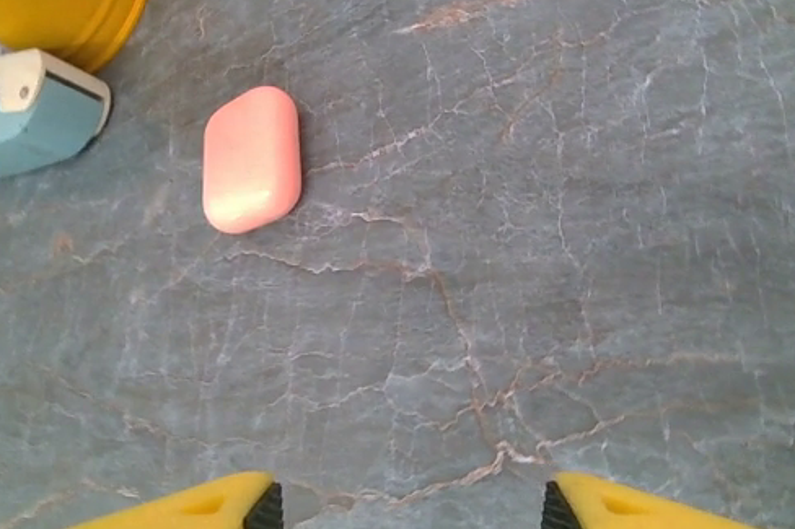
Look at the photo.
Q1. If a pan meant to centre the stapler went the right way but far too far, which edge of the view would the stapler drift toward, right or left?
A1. right

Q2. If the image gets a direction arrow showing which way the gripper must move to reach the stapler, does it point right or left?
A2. left

